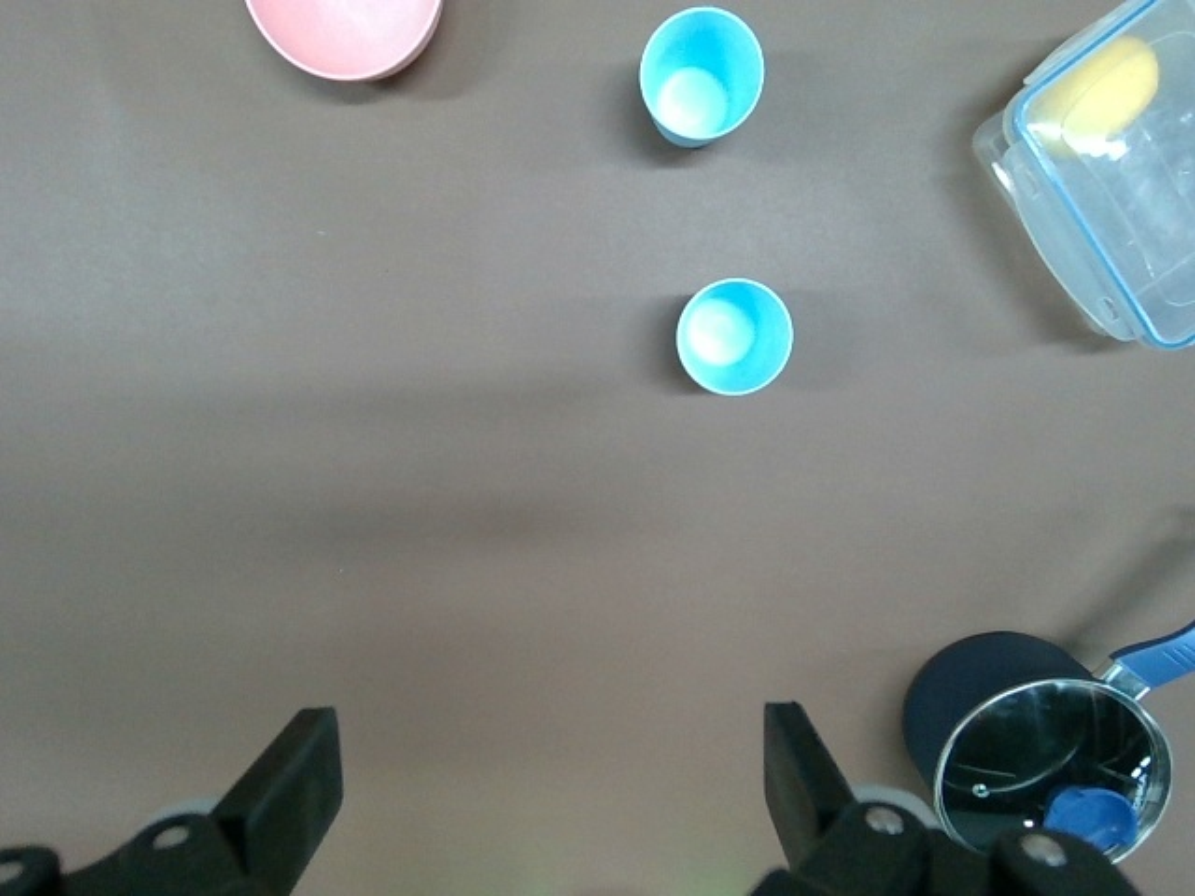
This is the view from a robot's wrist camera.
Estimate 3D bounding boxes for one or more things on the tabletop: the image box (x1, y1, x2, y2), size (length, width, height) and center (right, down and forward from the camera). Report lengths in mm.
1. light blue cup: [640, 7, 766, 147], [78, 76, 51], [70, -256, 500] mm
2. light blue cup: [676, 278, 794, 396], [80, 76, 54], [99, -81, 532] mm

